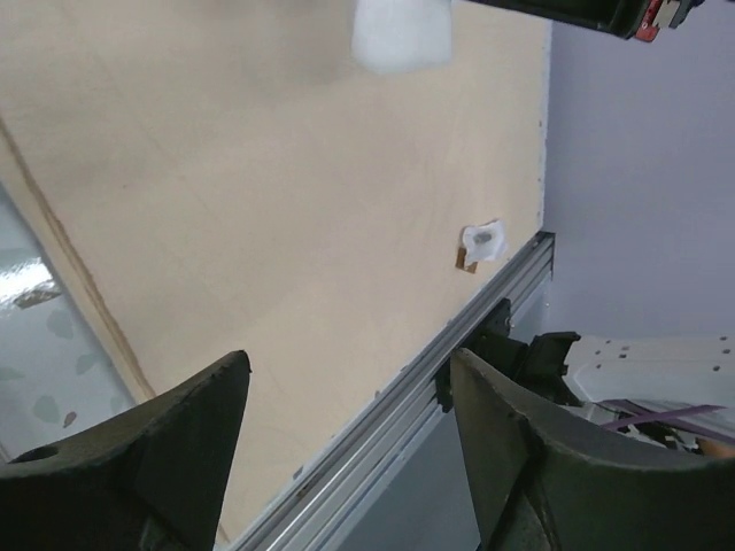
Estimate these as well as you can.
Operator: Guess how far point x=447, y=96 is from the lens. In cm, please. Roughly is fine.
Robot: roughly 44 centimetres
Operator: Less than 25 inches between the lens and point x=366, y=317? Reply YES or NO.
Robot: YES
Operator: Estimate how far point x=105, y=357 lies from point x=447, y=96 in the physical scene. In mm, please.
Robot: roughly 369 millimetres
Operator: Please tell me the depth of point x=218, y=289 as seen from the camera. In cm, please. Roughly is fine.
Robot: roughly 28 centimetres
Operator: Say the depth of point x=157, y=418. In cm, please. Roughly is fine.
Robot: roughly 9 centimetres
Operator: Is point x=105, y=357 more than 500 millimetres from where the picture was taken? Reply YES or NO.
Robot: NO
